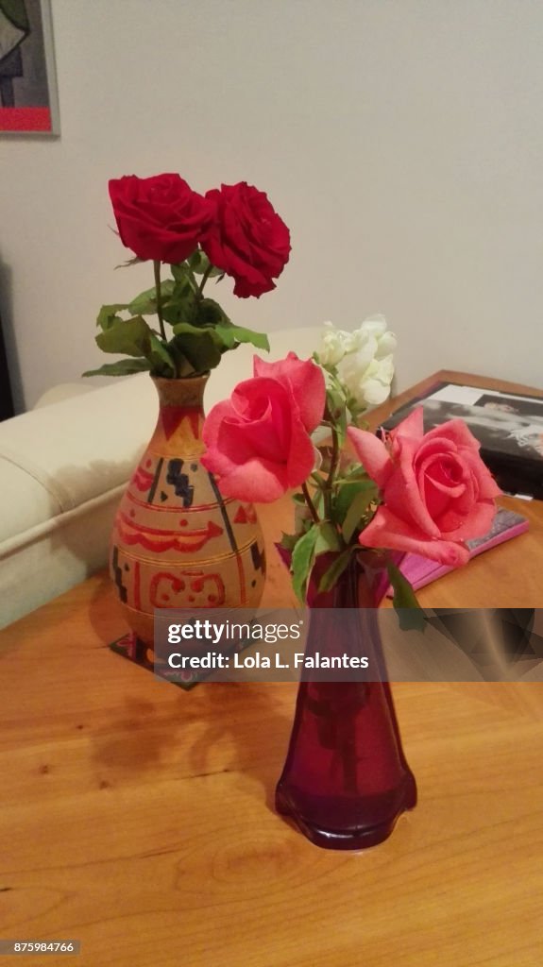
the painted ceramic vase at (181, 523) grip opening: 11 cm
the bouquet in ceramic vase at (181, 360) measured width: 14 cm
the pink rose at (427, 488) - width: 8 cm
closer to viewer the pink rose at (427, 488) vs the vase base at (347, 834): the pink rose
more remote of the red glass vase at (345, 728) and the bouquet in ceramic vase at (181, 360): the bouquet in ceramic vase
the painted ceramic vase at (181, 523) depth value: 80 cm
